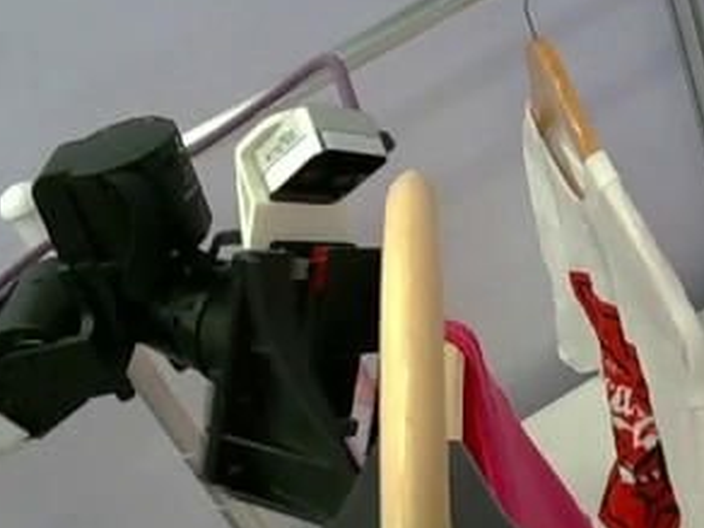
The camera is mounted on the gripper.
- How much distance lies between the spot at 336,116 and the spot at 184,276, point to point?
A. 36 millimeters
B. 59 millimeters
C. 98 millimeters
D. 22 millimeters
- C
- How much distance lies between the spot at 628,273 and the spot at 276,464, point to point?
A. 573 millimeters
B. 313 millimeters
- B
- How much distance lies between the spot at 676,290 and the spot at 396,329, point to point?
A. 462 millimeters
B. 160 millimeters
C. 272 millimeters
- A
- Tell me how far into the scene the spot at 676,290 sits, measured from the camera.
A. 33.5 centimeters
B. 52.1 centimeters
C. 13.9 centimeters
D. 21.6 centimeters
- B
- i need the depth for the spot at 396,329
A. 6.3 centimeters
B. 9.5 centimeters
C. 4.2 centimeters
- B
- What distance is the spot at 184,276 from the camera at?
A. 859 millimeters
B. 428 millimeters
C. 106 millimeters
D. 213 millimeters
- B
